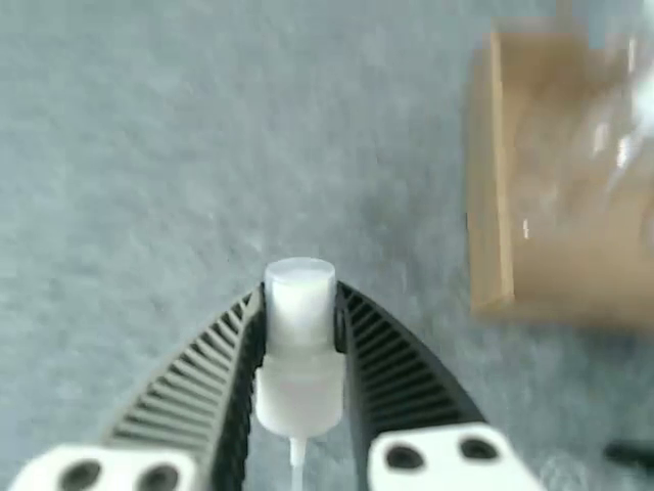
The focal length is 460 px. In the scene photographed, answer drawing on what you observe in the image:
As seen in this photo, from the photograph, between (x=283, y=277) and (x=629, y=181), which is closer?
(x=283, y=277)

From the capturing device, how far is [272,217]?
1.070 feet

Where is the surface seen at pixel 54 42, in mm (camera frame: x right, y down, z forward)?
(-231, -176, 392)

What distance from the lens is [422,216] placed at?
0.326 meters

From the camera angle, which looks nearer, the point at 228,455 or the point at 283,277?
the point at 228,455

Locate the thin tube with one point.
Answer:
(297,461)

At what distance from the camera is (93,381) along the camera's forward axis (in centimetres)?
29.0

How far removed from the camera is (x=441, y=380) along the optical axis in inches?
3.60

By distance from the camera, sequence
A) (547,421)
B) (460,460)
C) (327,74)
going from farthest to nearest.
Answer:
(327,74)
(547,421)
(460,460)

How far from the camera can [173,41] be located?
0.390 m

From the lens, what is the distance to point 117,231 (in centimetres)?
32.3

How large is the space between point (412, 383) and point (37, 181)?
13.66 inches

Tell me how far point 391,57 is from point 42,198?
0.937 feet

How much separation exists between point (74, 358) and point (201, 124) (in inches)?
7.49

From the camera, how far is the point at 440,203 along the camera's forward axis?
1.079ft

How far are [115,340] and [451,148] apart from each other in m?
0.268

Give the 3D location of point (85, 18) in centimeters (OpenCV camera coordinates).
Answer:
(-20.9, -20.0, 40.1)

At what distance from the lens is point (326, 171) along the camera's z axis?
0.344 meters
